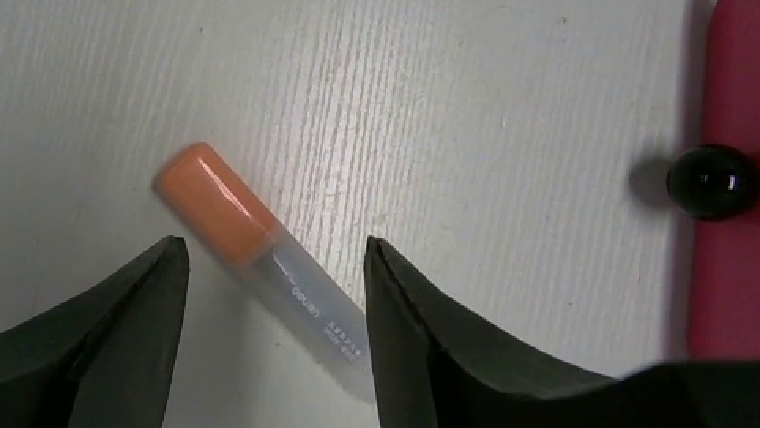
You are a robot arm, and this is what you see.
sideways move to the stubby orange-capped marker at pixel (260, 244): Left by 8 mm
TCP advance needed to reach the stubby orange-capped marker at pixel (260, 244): 42 mm
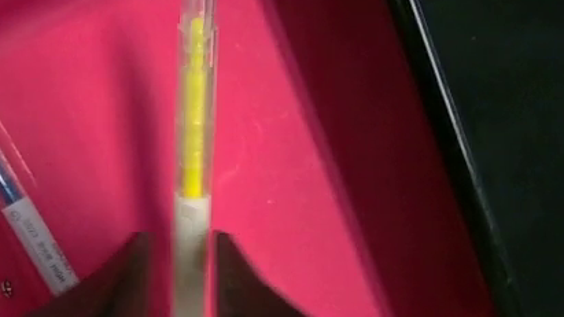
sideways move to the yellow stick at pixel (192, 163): Right by 3 mm
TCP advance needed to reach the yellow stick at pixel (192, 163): 15 mm
